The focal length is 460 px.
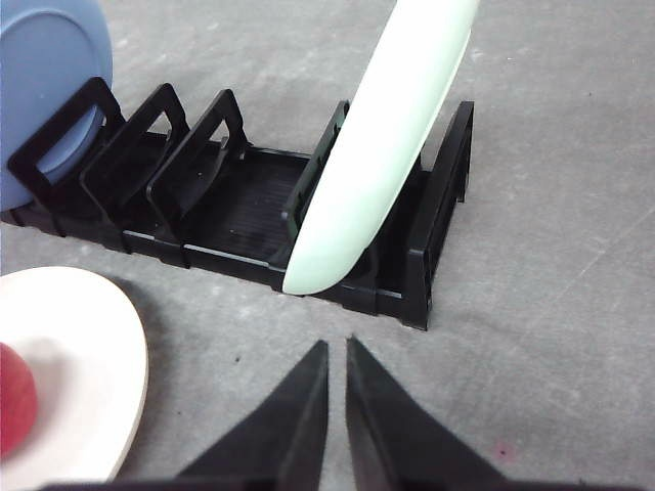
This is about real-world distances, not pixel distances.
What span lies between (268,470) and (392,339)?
218 mm

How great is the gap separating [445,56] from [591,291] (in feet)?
0.60

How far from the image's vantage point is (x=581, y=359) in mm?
255

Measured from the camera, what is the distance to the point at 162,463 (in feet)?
0.85

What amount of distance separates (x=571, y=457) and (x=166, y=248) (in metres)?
0.28

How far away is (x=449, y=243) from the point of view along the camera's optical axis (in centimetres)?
31.6

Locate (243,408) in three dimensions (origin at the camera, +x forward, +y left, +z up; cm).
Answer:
(27.1, 5.4, -9.6)

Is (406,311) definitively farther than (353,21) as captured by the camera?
No

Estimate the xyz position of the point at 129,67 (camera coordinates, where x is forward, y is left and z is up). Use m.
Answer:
(0.530, 0.236, 0.202)

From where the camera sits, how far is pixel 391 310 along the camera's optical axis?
0.932 feet

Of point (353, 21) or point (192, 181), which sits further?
point (353, 21)

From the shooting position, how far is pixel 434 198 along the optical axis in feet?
0.79

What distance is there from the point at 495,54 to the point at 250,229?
0.28 meters

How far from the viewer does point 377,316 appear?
11.47 inches

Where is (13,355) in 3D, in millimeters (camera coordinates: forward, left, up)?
(276, 192, -66)

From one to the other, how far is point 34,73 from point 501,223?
33.9 centimetres

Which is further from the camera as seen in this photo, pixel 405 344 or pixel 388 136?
pixel 405 344

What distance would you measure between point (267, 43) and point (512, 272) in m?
0.38

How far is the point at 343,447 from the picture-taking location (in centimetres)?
24.9

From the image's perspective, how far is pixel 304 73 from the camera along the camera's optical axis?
0.47m

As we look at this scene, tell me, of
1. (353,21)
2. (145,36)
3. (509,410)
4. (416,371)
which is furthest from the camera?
(145,36)

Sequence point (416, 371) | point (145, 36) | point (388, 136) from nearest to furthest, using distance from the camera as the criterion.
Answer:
point (388, 136)
point (416, 371)
point (145, 36)

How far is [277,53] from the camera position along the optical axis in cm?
49.7
